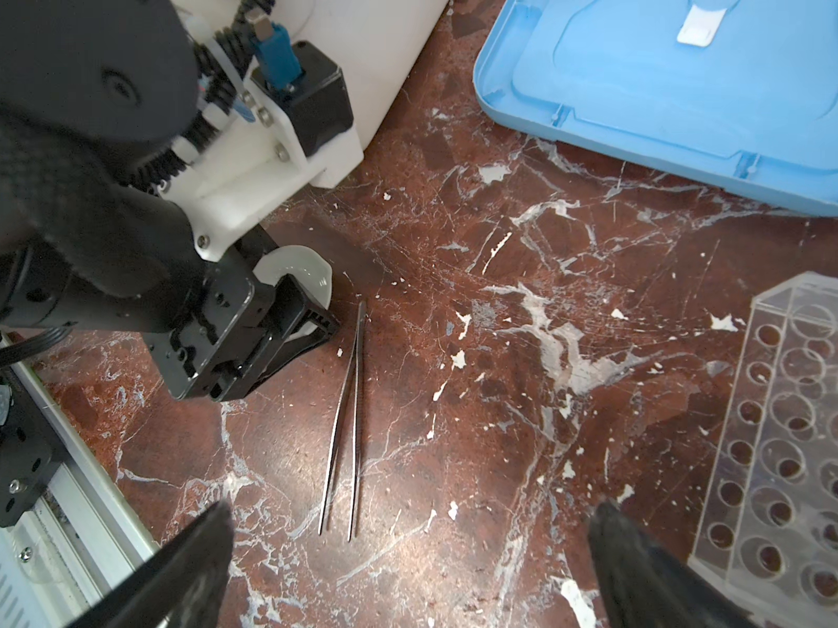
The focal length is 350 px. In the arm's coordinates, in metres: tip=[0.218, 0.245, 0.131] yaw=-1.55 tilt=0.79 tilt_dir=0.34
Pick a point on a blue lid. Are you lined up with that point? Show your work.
Blue lid: pixel (781, 112)
Where the gripper would land if lowered straight down: (465, 466)
Error right in the image ≈ 0.188 m
Error up in the image ≈ 0.181 m
Image right, in the arm's axes = (cos(yaw), sin(yaw)) = (cos(-1.55), sin(-1.55)) = (0.021, -1.000)
Image up, in the arm's axes = (-sin(yaw), cos(yaw)) = (1.000, 0.021)
Move = error right × image right + error up × image up = 0.188 × (0.021, -1.000) + 0.181 × (1.000, 0.021) = (0.185, -0.184) m
Goal = tip + move = (0.218, 0.245) + (0.185, -0.184) = (0.403, 0.061) m
Distance to move = √(0.185² + (-0.184)²) = 0.261 m
Lined up (within 0.02 m)? 0.261 ≥ 0.02, so no
